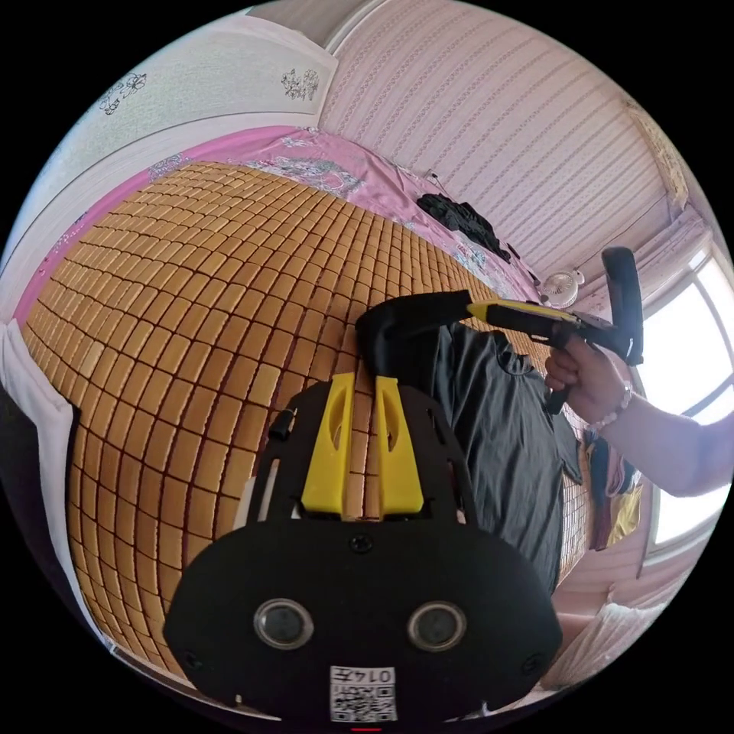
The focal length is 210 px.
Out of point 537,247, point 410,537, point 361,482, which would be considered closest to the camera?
point 410,537

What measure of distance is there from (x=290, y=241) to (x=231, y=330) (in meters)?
0.186

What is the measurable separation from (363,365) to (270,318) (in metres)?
0.123

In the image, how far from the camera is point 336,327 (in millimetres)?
262

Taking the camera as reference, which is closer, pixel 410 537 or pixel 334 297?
pixel 410 537

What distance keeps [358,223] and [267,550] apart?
518 mm

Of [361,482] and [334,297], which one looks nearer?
[361,482]

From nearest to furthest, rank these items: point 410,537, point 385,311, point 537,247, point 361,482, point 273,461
1. point 410,537
2. point 273,461
3. point 361,482
4. point 385,311
5. point 537,247

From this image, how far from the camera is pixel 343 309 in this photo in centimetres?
27.8

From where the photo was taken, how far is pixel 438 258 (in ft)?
1.617

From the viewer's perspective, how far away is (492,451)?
0.969 feet

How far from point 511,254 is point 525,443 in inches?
57.51

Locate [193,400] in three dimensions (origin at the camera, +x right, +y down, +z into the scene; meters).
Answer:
(-0.163, 0.024, 0.159)

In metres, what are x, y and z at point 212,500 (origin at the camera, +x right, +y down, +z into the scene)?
(-0.133, 0.106, 0.135)

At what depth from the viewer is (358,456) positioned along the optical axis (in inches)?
8.28

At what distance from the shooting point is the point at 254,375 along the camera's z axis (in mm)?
197

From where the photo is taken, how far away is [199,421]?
0.509ft

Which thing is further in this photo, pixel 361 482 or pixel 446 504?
pixel 361 482

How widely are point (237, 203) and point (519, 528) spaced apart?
2.542 feet

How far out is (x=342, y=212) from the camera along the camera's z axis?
15.58 inches

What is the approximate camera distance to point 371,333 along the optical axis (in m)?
0.247

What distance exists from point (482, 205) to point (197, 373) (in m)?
1.989

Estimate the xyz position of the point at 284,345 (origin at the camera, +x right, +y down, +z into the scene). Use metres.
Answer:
(-0.092, -0.032, 0.222)
